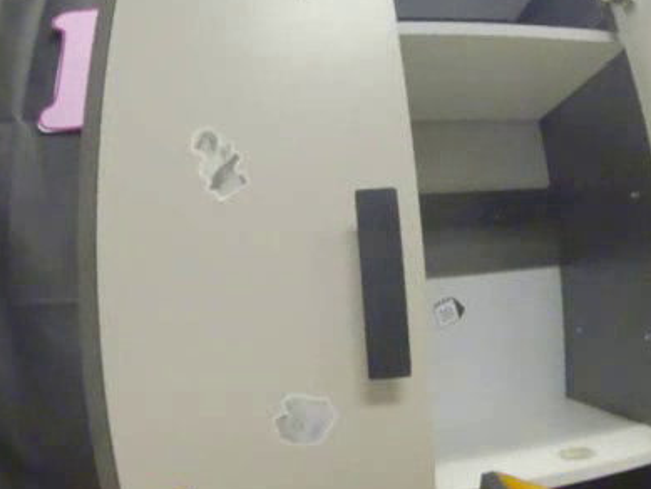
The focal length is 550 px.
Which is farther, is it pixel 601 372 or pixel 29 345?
pixel 29 345

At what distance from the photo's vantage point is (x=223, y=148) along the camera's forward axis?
402mm

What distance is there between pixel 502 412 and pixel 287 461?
370mm

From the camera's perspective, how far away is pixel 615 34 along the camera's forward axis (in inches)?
17.65

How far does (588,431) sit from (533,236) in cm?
33.6

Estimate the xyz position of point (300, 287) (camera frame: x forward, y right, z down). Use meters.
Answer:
(0.392, -0.019, 0.036)

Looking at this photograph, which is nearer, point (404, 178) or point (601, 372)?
point (404, 178)

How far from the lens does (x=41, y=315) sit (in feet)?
2.910

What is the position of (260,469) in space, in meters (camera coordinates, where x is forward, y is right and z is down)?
(0.380, -0.051, 0.199)

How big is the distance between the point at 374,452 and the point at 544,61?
46.7 cm

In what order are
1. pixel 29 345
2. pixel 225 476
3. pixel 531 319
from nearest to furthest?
pixel 225 476
pixel 531 319
pixel 29 345

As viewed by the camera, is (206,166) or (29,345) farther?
(29,345)

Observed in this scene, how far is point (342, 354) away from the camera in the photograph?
389 mm

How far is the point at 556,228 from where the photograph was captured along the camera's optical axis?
0.696m

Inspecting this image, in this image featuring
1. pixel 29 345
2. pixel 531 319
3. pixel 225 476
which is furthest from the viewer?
pixel 29 345

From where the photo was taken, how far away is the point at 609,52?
1.543 feet

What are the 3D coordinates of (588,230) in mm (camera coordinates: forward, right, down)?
(600, 321, -17)

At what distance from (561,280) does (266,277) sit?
47.0 cm

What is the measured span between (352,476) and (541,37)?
0.477 m

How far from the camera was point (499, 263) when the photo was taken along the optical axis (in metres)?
0.728

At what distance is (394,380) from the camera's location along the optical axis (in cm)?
38.7

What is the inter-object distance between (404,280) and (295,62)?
21.6cm

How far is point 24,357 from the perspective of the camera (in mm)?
870
